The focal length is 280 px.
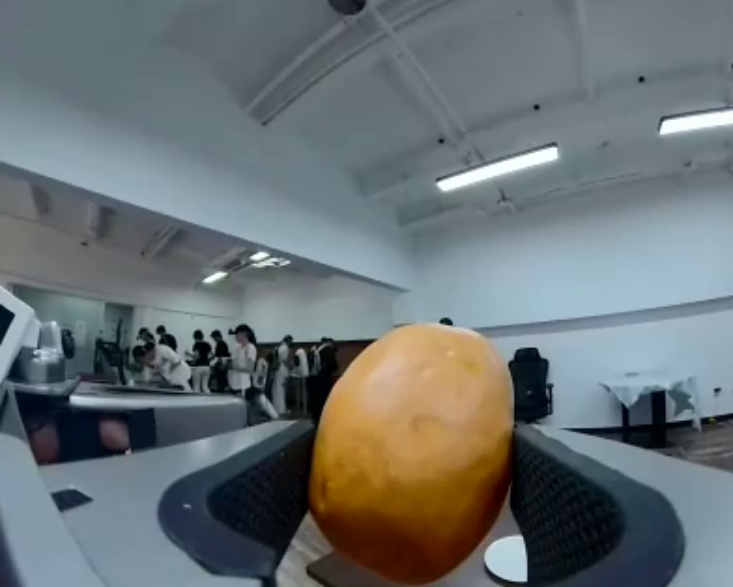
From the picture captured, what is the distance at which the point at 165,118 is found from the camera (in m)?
1.89

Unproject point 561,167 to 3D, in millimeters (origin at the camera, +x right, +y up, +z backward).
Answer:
(2453, 1634, -2915)

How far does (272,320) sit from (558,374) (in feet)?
21.22

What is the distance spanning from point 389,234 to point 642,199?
3.60 metres

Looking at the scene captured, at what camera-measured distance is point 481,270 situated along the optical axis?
396.5cm

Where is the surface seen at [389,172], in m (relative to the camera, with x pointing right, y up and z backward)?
(0.284, 1.606, -3.594)

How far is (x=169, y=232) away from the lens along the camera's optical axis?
211.49 inches

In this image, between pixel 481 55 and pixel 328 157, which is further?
pixel 328 157

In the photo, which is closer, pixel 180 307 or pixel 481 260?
pixel 481 260

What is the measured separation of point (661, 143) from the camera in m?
2.06

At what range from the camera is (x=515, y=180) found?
3301 mm

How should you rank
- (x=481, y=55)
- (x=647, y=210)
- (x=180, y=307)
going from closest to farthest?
(x=481, y=55)
(x=647, y=210)
(x=180, y=307)

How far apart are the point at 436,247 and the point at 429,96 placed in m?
2.54

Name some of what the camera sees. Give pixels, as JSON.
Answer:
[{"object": "mango", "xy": [414, 451]}, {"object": "plate", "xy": [503, 561]}]

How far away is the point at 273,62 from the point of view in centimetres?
210.4

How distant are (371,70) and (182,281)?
22.619ft

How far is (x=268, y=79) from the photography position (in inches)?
89.99

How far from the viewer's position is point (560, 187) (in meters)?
3.01
